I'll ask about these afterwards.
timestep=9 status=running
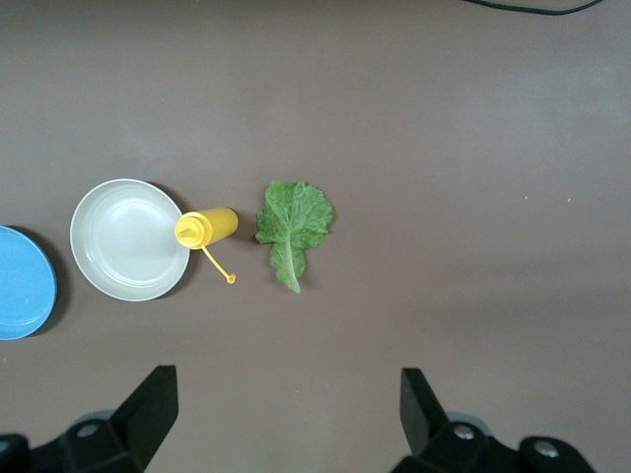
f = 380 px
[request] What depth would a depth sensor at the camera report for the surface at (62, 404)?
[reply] Maybe 68.4 cm.
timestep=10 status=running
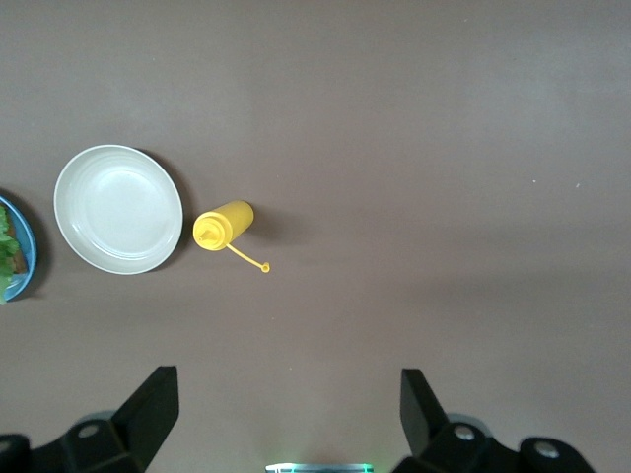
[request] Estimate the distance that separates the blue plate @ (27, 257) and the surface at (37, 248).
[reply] Close to 2.0 cm.
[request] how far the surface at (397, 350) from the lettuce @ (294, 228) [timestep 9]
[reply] I'd say 26.6 cm.
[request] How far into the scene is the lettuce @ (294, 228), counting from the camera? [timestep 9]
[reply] 58.9 cm, roughly.
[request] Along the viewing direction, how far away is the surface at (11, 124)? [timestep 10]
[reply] Looks like 57.4 cm.
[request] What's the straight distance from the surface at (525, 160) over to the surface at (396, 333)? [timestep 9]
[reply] Close to 33.6 cm.
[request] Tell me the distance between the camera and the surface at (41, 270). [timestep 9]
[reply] About 63.4 cm from the camera.
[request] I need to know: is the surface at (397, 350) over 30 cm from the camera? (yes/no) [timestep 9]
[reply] yes
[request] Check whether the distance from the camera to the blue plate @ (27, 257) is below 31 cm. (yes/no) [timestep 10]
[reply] no
